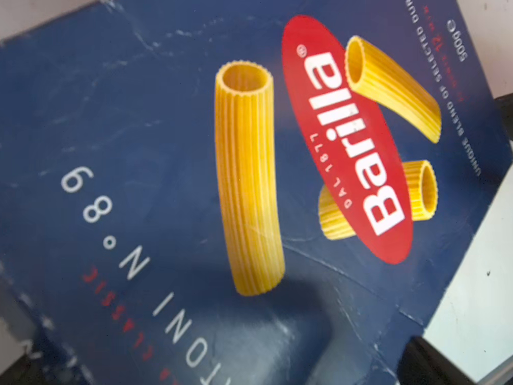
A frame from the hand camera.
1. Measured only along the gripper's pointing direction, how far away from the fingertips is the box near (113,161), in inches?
0.3 inches
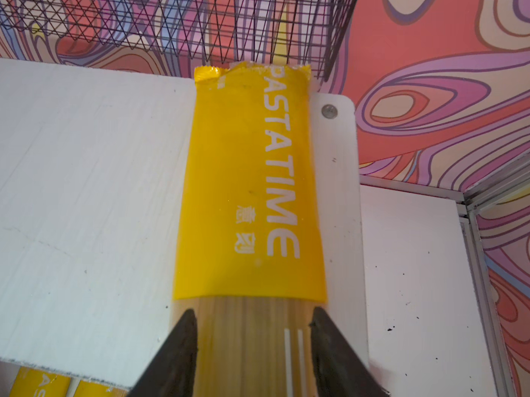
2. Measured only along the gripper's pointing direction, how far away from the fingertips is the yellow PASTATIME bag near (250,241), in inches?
1.4 inches
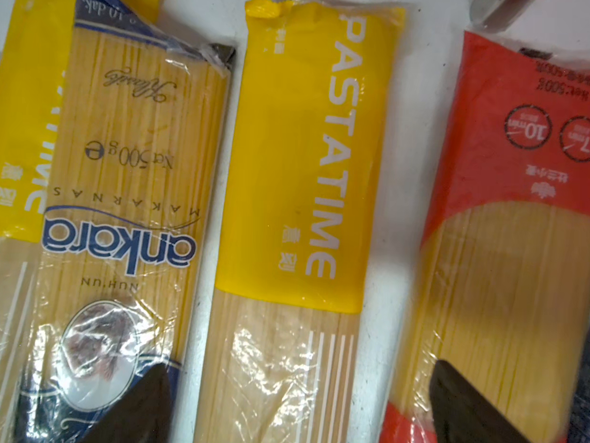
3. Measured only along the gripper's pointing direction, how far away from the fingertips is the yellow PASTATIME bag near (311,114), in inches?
4.2 inches
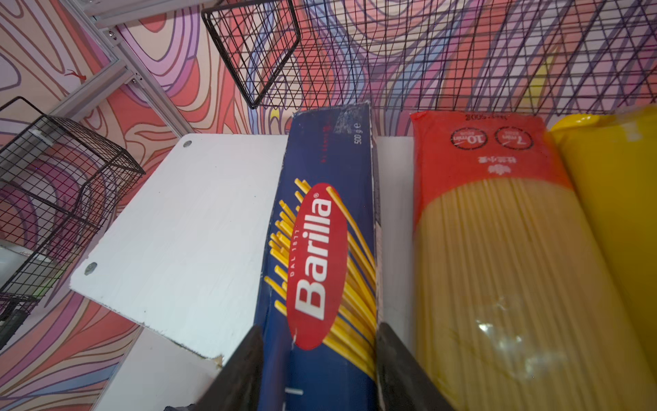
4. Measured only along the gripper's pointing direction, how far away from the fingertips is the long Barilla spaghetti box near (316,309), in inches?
0.5 inches
